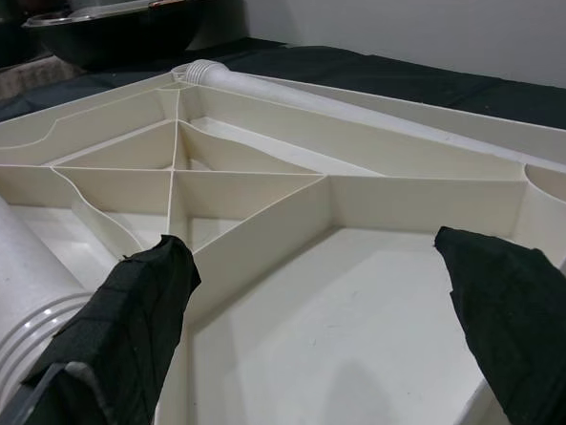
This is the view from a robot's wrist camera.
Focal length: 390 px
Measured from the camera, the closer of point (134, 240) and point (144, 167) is point (134, 240).
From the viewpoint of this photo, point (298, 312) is 7in away.
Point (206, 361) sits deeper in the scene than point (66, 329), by 4in.
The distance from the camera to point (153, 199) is 10in.
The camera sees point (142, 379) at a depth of 3in.
